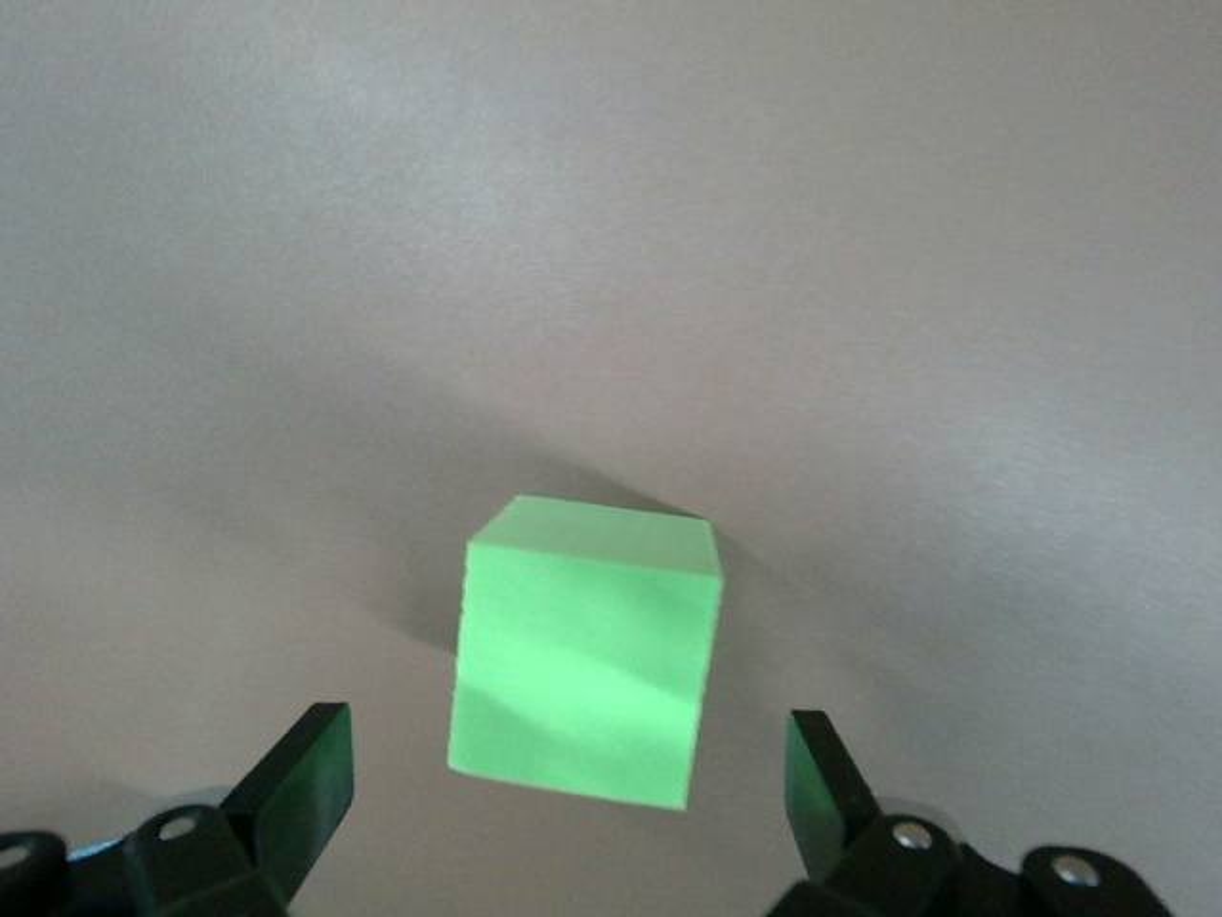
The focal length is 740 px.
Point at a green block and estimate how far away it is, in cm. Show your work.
Location: (592, 602)
Endpoints: (460, 631), (707, 667)
Span in pixels = sqrt((707 - 460)^2 + (667 - 631)^2) = 250 px
Actual span ≈ 6.0 cm
Distance = focal length * actual span / span in pixels = 740 * 6.0 / 250 = 17.8 cm
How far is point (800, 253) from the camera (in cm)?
21.6
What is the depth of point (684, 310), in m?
0.221
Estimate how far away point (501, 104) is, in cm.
21.5
